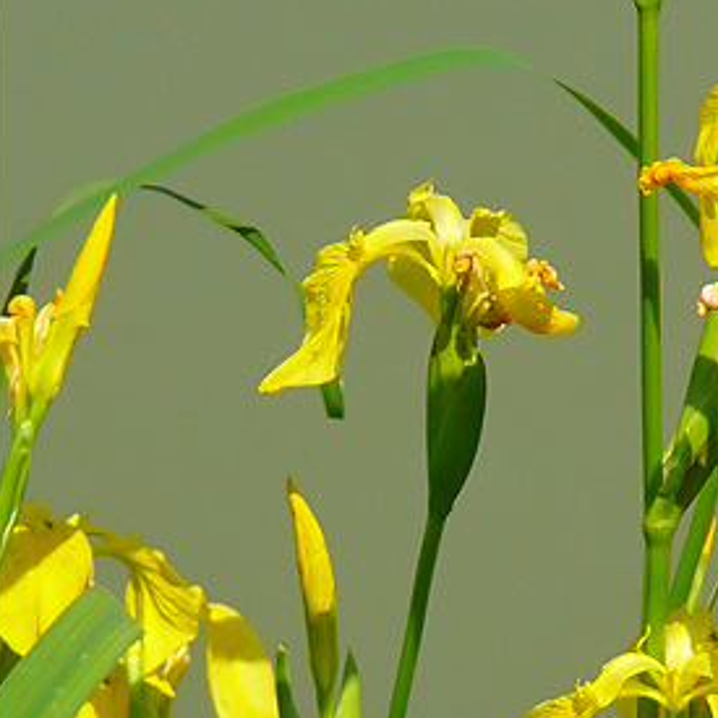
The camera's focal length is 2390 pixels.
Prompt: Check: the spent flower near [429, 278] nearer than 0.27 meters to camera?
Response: no

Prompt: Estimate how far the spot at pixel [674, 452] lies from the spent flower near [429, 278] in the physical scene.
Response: About 0.128 meters, straight-line.

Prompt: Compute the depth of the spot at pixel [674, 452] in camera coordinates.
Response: I'd estimate 0.576 meters.

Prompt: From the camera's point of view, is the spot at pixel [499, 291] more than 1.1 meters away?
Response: no

